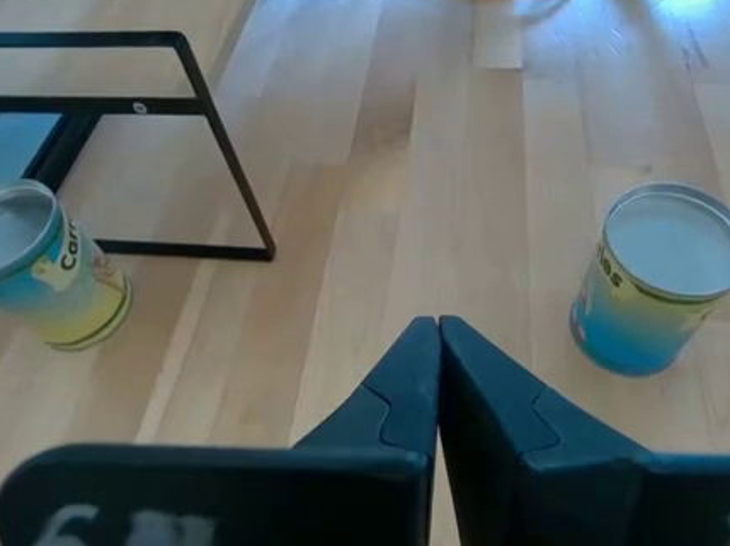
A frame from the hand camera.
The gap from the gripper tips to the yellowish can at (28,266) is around 281 mm.
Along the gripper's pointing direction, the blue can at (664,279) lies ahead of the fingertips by 140 mm.
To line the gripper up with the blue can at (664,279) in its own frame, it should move 122 mm to the right and 48 mm down.
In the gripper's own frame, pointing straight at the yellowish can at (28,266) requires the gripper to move down.
